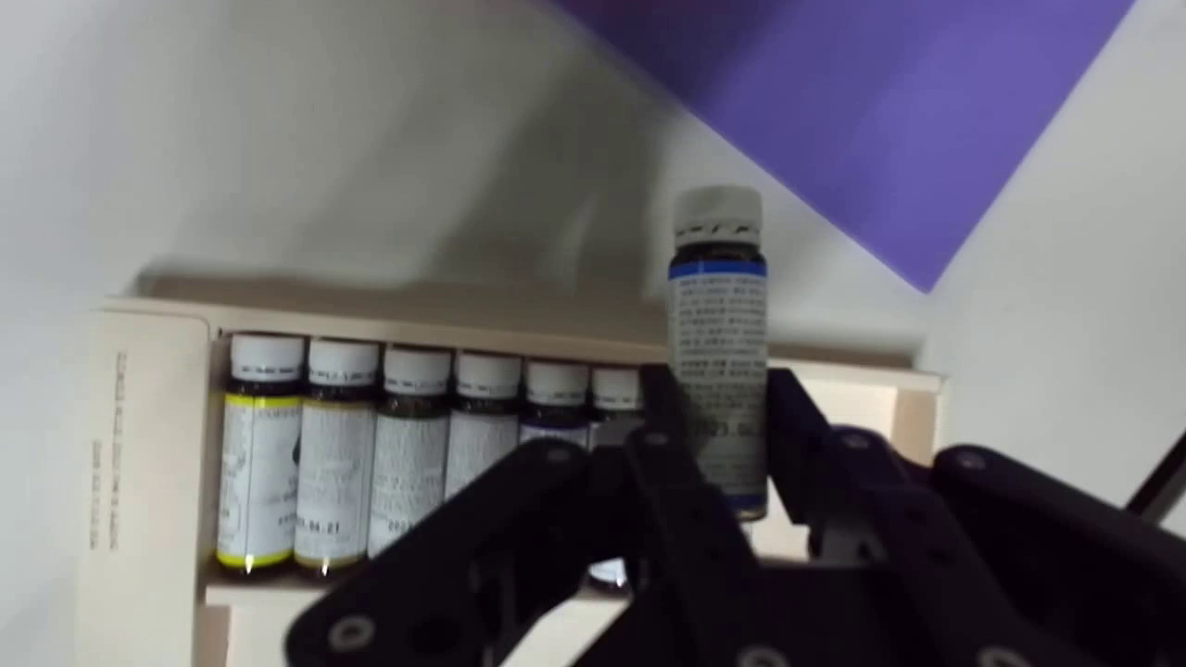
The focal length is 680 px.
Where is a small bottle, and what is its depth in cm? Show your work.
Position in the image: (718, 316)
Endpoints: (669, 354), (767, 354)
Size in pixels = 767 - 669 = 98 px
True size ≈ 2.3 cm
Depth = focal length * true size / size in pixels = 680 * 2.3 / 98 = 16.0 cm
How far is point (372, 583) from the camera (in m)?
0.089
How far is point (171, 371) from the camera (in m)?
0.210
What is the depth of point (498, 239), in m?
0.243
